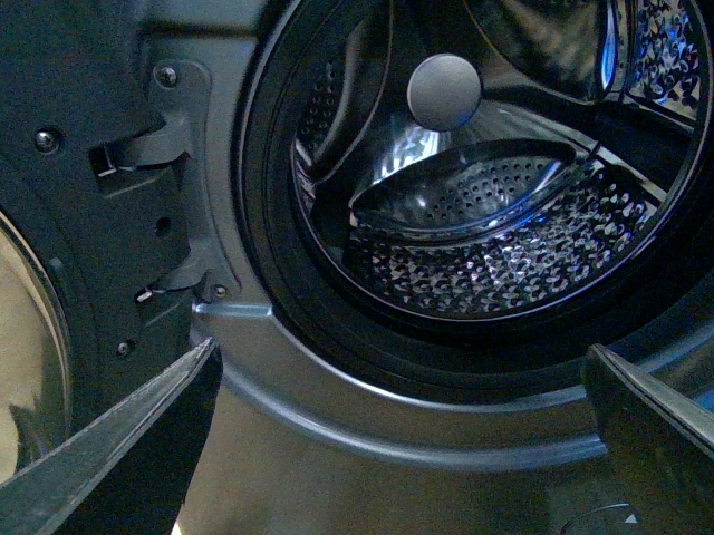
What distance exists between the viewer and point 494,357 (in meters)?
0.408

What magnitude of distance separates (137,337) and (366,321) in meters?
0.189

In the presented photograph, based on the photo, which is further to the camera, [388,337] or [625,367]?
[388,337]

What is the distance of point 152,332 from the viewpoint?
0.271 m

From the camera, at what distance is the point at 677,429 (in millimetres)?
72

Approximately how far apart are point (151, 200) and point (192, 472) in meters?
0.192

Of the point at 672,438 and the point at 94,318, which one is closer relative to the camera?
the point at 672,438

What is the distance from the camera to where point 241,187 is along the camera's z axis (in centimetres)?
28.9

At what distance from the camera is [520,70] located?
0.676 meters

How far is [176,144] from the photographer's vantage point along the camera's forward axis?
0.253 meters

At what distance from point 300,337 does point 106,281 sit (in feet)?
0.552

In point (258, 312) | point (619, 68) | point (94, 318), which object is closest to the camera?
point (94, 318)

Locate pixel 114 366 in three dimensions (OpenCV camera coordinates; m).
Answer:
(-0.138, 0.052, 0.251)

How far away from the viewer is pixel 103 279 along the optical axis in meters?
0.228

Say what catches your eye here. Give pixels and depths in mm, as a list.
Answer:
- door (68,222): 203 mm

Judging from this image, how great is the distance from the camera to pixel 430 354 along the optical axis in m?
0.399

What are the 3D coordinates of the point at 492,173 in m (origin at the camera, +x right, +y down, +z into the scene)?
(0.222, -0.164, 0.724)

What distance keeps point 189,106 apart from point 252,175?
5.4 centimetres
